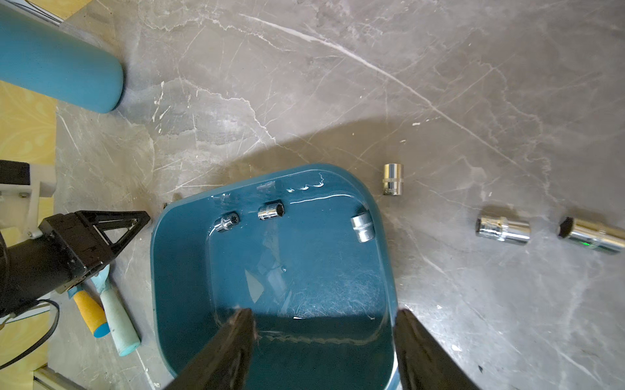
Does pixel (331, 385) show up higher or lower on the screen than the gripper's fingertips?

lower

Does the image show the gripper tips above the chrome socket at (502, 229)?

no

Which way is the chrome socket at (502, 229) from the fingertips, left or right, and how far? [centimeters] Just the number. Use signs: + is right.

13.2

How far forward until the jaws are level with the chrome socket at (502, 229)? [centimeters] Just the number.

6.9

